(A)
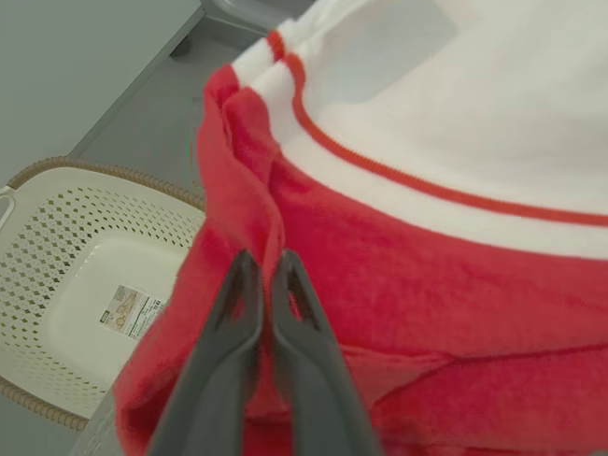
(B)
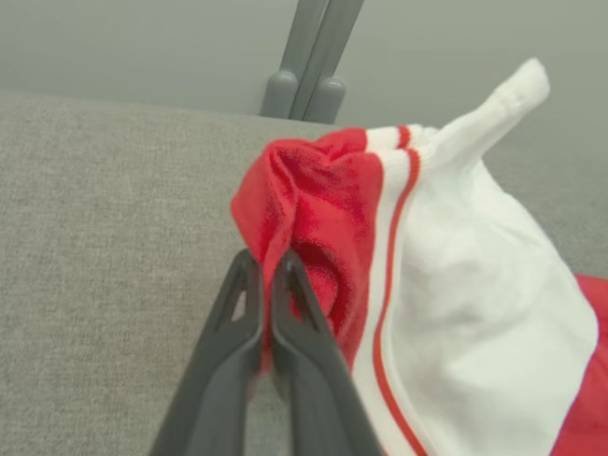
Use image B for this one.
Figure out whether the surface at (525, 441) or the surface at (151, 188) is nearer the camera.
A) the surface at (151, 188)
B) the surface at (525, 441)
B
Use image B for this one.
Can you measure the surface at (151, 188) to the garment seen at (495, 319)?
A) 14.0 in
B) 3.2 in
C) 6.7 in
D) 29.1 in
C
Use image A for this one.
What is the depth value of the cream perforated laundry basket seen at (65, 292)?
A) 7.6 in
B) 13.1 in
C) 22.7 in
C
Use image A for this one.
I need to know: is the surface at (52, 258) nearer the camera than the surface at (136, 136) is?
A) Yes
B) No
A
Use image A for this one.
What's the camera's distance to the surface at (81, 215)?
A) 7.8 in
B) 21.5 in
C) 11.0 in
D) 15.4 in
B
